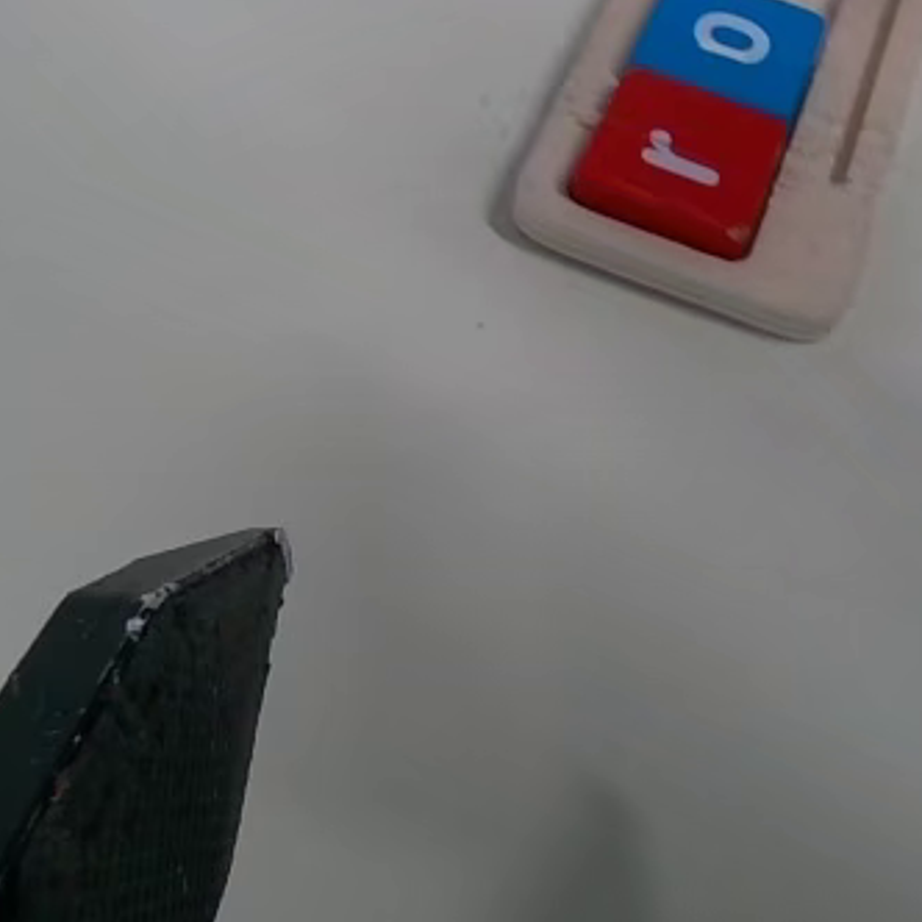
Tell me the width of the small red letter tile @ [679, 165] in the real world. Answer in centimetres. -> 3.1 centimetres
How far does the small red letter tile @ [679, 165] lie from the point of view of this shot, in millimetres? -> 187 millimetres
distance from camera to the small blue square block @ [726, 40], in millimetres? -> 201 millimetres
